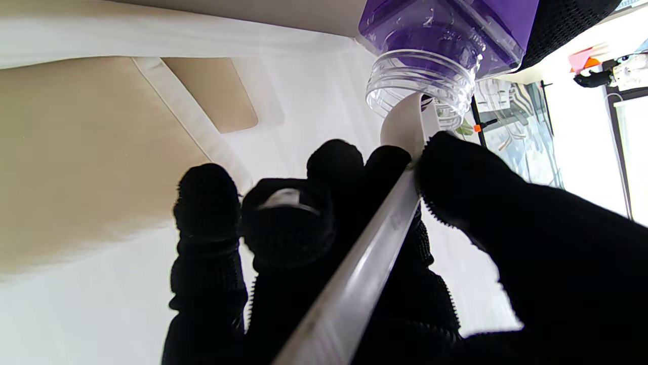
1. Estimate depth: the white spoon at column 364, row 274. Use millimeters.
67
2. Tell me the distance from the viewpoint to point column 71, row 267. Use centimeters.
26.5
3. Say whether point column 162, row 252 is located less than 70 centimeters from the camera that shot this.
yep
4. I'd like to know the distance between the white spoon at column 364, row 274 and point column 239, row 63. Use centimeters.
44.1
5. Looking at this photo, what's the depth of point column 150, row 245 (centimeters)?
30.7
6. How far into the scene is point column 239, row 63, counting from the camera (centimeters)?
42.9
